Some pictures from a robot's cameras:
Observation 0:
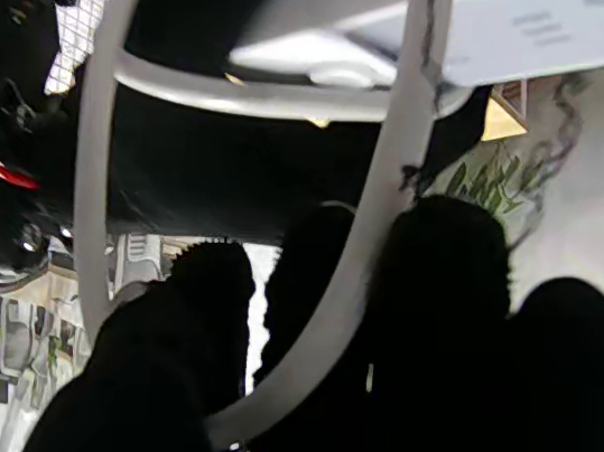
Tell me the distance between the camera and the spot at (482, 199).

84.3cm

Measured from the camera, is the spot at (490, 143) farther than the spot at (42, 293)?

nope

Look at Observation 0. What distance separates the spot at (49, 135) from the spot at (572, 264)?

61.4cm

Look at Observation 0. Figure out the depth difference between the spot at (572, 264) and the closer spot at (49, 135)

48.2cm

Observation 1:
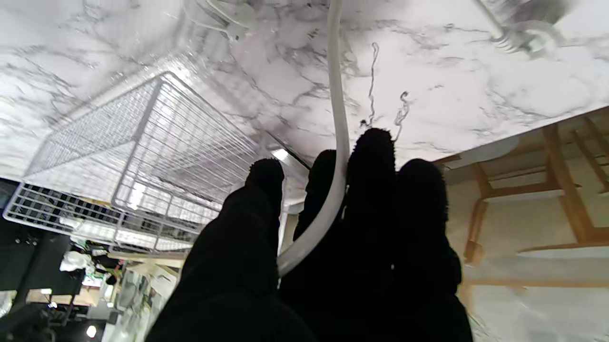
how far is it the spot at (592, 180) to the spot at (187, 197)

81.9cm

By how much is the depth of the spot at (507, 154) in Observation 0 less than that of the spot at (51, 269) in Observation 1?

29.9cm

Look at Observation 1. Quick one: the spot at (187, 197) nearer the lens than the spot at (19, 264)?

yep

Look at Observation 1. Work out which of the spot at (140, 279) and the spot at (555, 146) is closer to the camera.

the spot at (555, 146)

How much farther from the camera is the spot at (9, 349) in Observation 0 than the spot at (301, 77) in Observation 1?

286.3cm

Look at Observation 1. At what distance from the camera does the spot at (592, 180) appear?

44.0cm

